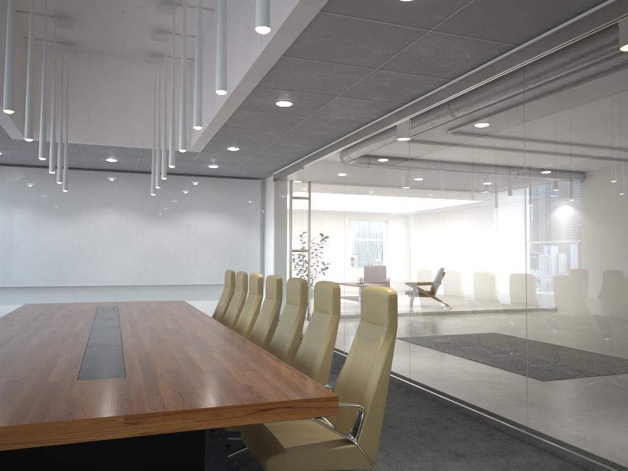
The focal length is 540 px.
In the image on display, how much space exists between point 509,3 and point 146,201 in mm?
9661

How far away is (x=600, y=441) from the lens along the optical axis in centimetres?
404

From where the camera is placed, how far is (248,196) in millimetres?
12950

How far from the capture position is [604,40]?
13.4 feet

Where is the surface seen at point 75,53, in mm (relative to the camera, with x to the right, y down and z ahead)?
(-3927, -2997, 8963)

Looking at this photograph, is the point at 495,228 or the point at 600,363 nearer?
the point at 600,363

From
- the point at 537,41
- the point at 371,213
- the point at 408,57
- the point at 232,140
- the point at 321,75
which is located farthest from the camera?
the point at 232,140

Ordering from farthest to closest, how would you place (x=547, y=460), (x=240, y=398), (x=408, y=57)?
(x=408, y=57) > (x=547, y=460) > (x=240, y=398)

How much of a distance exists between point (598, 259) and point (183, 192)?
9.86 meters

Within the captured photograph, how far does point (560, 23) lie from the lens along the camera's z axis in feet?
14.4

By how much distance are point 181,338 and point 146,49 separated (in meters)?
5.95

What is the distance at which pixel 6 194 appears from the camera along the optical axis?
11.2 metres

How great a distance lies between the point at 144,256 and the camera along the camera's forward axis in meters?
12.1

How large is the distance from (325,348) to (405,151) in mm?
3366

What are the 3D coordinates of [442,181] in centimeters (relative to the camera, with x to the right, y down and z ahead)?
(143, -60, 604)

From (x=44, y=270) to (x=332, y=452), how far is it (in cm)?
992

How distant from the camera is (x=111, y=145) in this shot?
9211 mm

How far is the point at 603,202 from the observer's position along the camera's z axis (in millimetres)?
4054

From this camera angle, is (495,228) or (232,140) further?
(232,140)

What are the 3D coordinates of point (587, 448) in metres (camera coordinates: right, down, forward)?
(2.09, 1.62, 4.14)

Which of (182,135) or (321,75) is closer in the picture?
(182,135)

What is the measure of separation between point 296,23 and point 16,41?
18.1 feet

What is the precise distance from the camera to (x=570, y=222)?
4341mm
